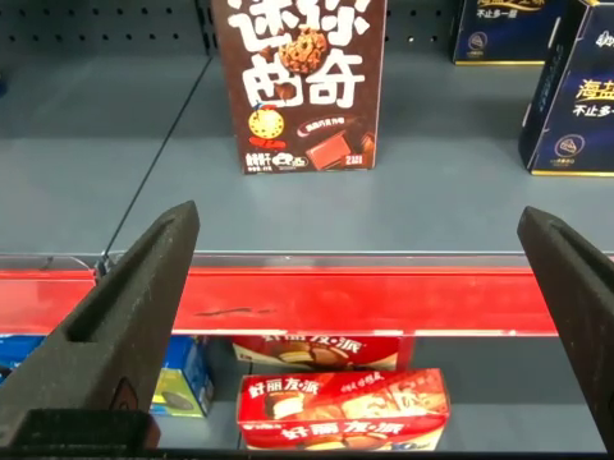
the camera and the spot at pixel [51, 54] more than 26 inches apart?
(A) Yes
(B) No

(B)

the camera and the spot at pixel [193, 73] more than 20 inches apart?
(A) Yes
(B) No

(B)

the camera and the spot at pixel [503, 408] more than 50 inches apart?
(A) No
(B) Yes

(A)

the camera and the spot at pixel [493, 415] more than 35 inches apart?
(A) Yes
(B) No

(B)

